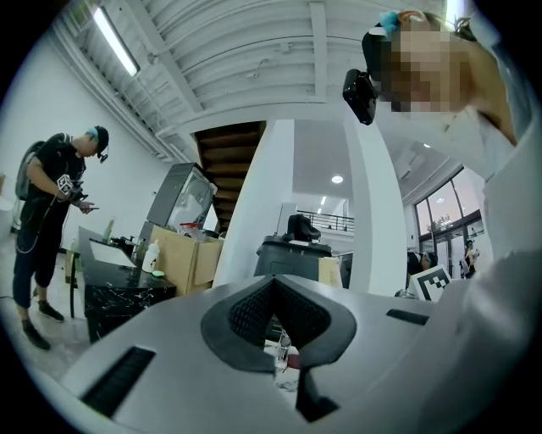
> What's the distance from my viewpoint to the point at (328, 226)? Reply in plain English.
The point at (328, 226) is at a depth of 664 cm.
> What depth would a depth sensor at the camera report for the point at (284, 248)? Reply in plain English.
The point at (284, 248) has a depth from the camera of 88 cm.
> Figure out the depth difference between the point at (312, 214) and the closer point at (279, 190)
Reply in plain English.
Along the optical axis, the point at (312, 214) is offset behind the point at (279, 190) by 493 cm.
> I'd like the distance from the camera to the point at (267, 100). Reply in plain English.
The depth of the point at (267, 100) is 115 cm.
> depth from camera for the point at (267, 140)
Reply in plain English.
In camera coordinates, the point at (267, 140) has a depth of 122 cm.
